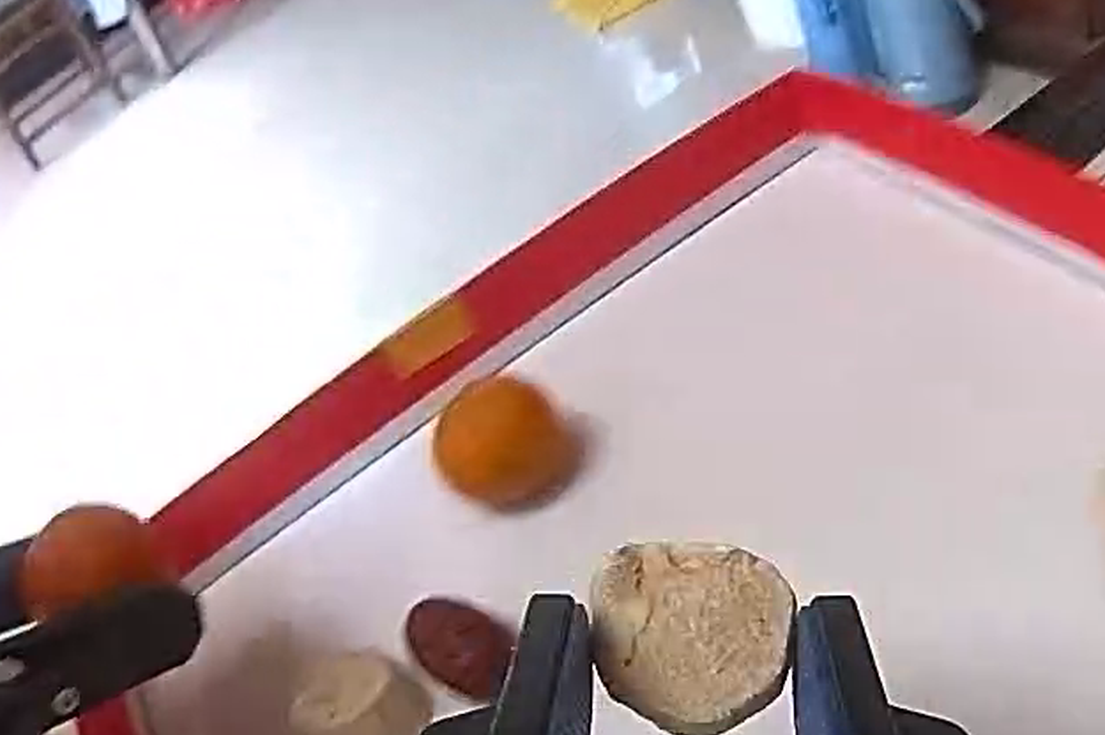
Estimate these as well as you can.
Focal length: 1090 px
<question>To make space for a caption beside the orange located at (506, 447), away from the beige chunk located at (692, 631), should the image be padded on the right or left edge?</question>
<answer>Left</answer>
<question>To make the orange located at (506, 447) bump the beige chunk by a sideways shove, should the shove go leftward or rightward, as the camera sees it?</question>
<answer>Rightward</answer>
